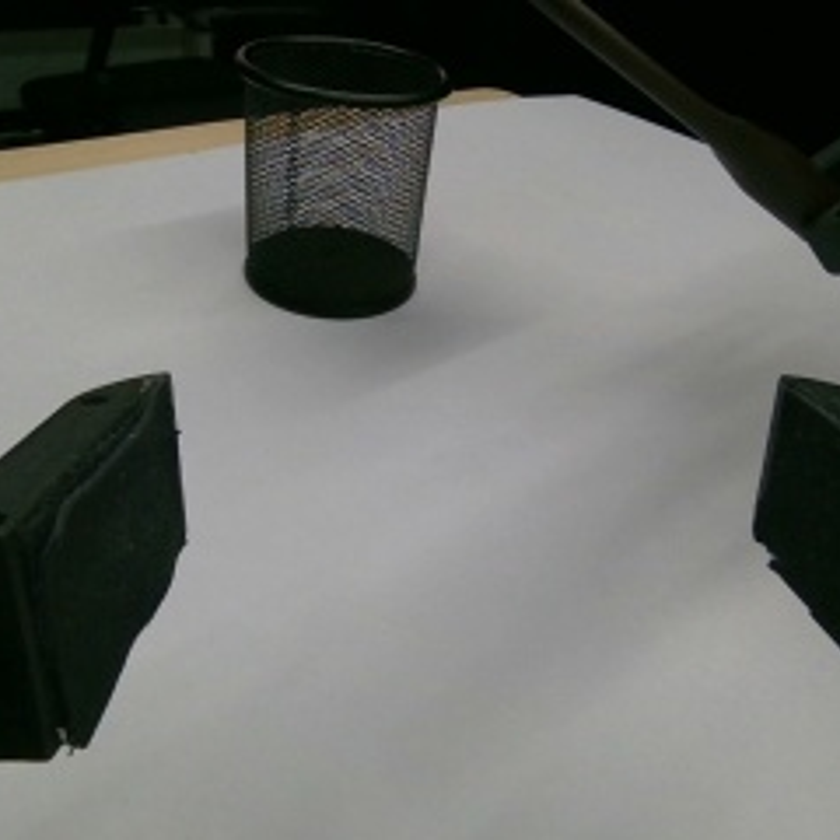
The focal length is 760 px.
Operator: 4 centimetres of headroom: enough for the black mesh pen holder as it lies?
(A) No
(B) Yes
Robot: (A)
